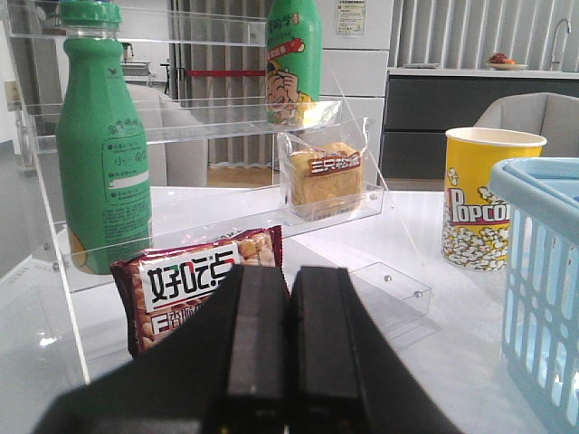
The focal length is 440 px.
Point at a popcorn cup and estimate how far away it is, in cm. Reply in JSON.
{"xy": [488, 208], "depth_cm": 56.8}
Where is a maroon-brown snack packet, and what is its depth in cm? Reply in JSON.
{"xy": [194, 289], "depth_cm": 34.1}
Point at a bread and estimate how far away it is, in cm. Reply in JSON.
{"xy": [326, 176], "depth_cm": 46.1}
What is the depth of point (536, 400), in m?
0.361
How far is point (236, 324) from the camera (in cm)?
8.6
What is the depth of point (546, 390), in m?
0.345
